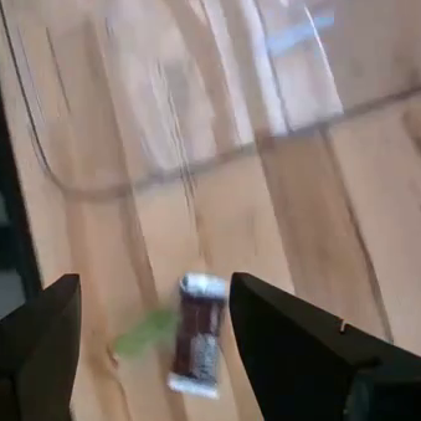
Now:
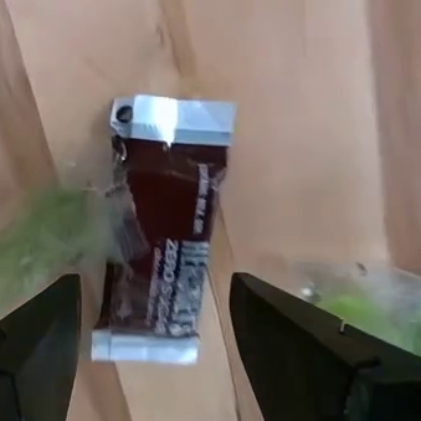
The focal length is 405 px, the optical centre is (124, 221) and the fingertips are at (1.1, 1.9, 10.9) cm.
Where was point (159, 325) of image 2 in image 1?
[195, 371]
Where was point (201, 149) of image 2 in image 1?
[212, 298]
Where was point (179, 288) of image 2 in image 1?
[204, 355]
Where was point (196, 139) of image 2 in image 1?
[210, 294]
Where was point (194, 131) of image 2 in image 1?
[212, 290]
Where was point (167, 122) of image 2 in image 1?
[202, 286]
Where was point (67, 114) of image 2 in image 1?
[164, 279]
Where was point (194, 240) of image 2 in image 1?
[210, 334]
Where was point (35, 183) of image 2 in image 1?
[150, 305]
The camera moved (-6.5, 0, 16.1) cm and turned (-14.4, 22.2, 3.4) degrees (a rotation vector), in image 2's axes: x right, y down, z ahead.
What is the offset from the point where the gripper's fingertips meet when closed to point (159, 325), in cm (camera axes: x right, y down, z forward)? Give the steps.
In image 1: (195, 371)
Lens distortion: small
With the camera's turn undone = (195, 371) rotated by (14.4, -22.2, -3.4) degrees = (41, 263)
Shift in x = 41 - 159 = -118 px
Pixels from centre = 41 - 124 = -83 px
Depth = (focal length × move right - pixels from centre × move ahead) / shift = (405 × (-6.5) - (-83) × 16.1) / (-118) = (-2632.5 - (-1336.3)) / (-118) = -1296.2 / (-118) = 11.0 cm
Right of the camera = (x - centre x) × depth / focal length = (159 - 124) × 11.0 / 405 = 1.0 cm
Down from the camera = (y - centre y) × depth / focal length = (325 - 221) × 11.0 / 405 = 2.8 cm
From the fingertips = (right, down, depth) - fingertips = (1.0, 2.8, 11.0) - (1.1, 1.9, 10.9) = (-0.1, 0.9, 0.1) cm
Between the fingers? yes
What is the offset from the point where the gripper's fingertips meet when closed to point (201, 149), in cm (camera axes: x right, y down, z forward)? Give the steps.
In image 1: (212, 298)
Lens distortion: small
With the camera's turn undone = (212, 298) rotated by (14.4, -22.2, -3.4) degrees = (53, 193)
Shift in x = 53 - 201 = -148 px
Pixels from centre = 53 - 124 = -71 px
Depth = (focal length × move right - pixels from centre × move ahead) / shift = (405 × (-6.5) - (-71) × 16.1) / (-148) = (-2632.5 - (-1143.1)) / (-148) = -1489.4 / (-148) = 10.1 cm
Right of the camera = (x - centre x) × depth / focal length = (201 - 124) × 10.1 / 405 = 1.9 cm
Down from the camera = (y - centre y) × depth / focal length = (149 - 221) × 10.1 / 405 = -1.8 cm
From the fingertips = (right, down, depth) - fingertips = (1.9, -1.8, 10.1) - (1.1, 1.9, 10.9) = (0.8, -3.7, -0.8) cm
Between the fingers? no
